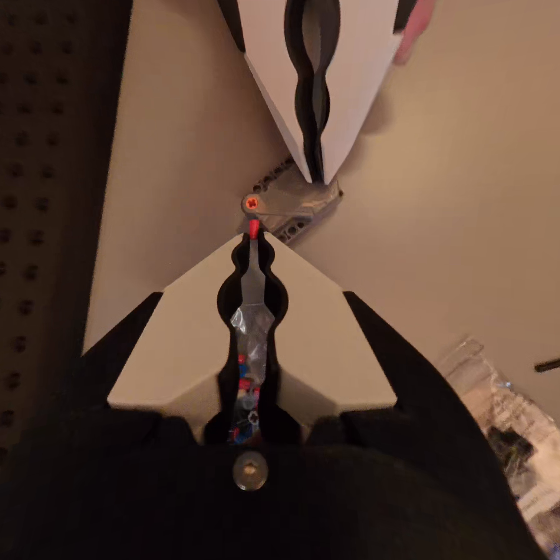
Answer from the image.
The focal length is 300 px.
The spot at pixel (496, 243) — depth in inches? Reply in plain English.
The depth of the spot at pixel (496, 243) is 6.9 inches.
I want the one farther from the camera, the spot at pixel (195, 128) or the spot at pixel (315, 194). Reply in plain English.
Seen from the camera, of the spot at pixel (195, 128) and the spot at pixel (315, 194) the further one is the spot at pixel (195, 128).
What's the camera depth reading for the spot at pixel (557, 501) in inches? Reply in plain English.
Looking through the camera, the spot at pixel (557, 501) is about 6.2 inches away.
